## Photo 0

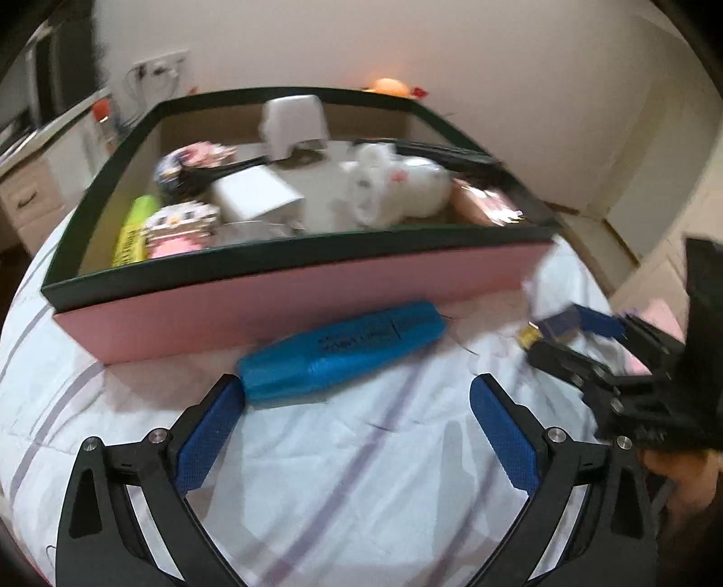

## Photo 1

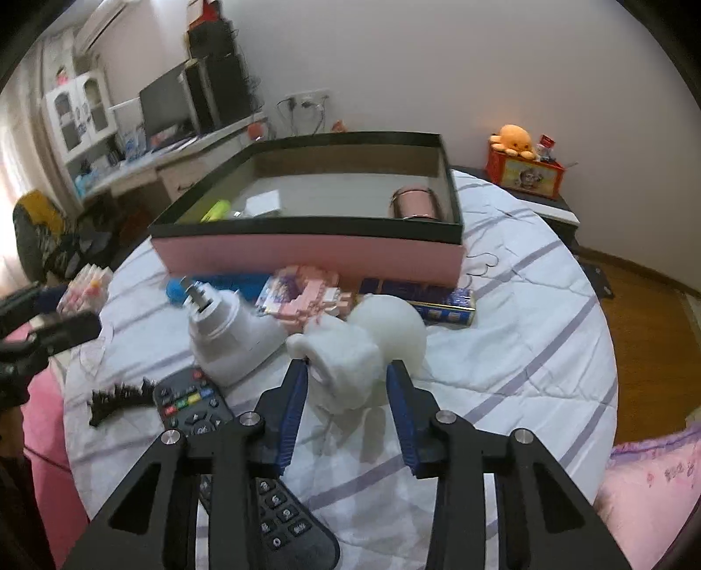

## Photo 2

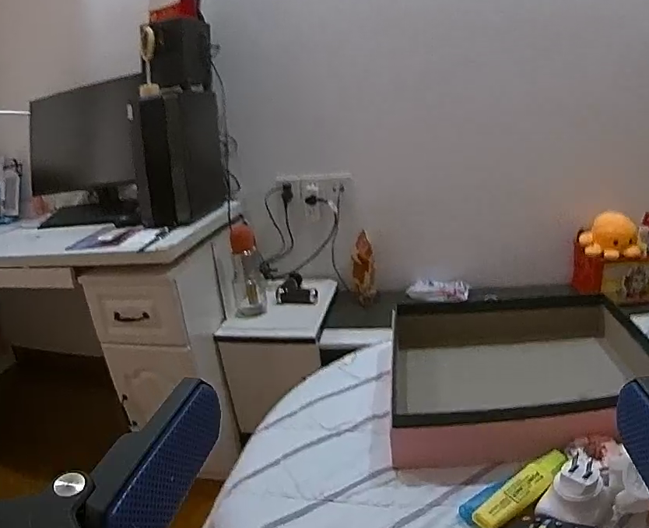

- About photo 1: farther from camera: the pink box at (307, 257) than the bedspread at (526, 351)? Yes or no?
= yes
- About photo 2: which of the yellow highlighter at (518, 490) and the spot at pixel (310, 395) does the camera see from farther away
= spot at pixel (310, 395)
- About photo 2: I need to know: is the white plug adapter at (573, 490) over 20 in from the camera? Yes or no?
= no
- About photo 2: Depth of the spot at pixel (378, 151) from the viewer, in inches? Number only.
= 57.6
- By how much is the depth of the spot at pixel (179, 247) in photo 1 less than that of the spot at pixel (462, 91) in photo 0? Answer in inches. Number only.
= 33.8
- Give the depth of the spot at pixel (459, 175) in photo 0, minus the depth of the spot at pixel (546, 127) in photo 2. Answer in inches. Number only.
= -45.8
